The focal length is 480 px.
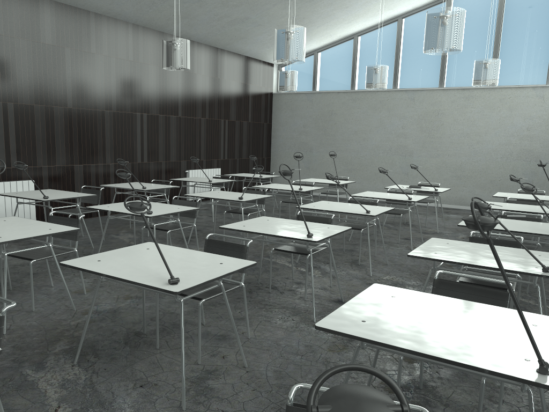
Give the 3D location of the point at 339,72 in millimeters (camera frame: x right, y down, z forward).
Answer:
(1568, -3234, 11539)

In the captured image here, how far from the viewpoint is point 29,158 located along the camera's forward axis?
6.80 m

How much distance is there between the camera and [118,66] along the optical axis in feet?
26.3

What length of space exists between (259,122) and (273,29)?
2555 mm

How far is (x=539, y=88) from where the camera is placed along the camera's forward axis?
9.21 metres

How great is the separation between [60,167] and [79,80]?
139 cm

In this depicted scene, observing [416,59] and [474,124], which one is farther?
[416,59]

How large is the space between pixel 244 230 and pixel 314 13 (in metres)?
7.11

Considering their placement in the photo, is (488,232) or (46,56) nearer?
(488,232)

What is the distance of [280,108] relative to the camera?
39.9 ft

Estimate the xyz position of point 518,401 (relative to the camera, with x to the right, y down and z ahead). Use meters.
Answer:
(1.35, 1.08, 2.63)

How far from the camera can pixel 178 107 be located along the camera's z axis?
30.5 feet

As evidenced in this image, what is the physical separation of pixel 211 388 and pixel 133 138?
6.52m

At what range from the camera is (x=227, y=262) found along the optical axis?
2.82m

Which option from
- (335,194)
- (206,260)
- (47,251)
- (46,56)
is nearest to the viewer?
(206,260)

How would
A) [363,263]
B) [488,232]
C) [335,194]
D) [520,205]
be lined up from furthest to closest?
1. [335,194]
2. [520,205]
3. [363,263]
4. [488,232]

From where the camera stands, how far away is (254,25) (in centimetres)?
945

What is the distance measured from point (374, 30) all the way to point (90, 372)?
10230mm

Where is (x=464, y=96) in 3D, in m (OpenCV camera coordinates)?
(3.96, -2.29, 9.91)

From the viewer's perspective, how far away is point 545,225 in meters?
4.46

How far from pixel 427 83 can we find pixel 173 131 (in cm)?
563

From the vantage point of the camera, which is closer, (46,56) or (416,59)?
(46,56)

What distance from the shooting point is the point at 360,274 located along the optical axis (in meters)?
4.96
